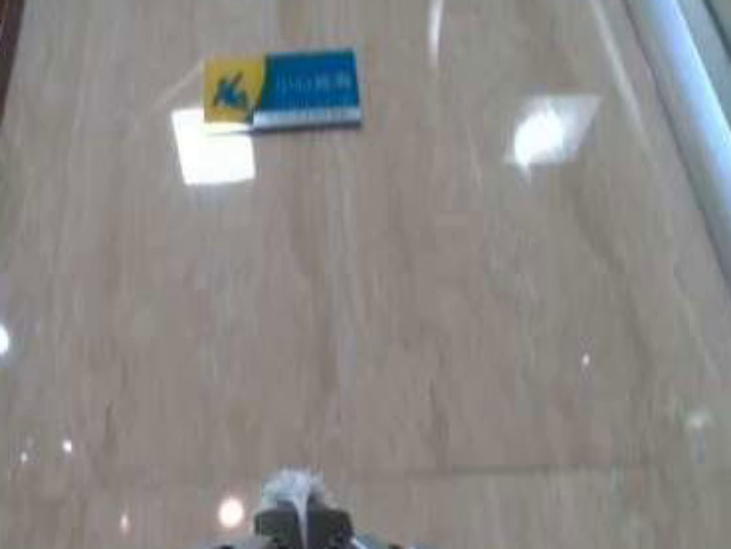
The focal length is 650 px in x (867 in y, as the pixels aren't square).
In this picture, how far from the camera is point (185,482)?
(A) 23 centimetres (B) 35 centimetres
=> (B) 35 centimetres
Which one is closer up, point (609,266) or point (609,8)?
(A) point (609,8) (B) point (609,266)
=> (B) point (609,266)
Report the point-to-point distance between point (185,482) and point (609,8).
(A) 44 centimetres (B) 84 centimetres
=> (A) 44 centimetres
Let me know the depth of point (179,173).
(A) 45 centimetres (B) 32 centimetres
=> (A) 45 centimetres
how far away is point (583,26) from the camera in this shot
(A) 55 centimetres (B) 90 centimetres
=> (A) 55 centimetres
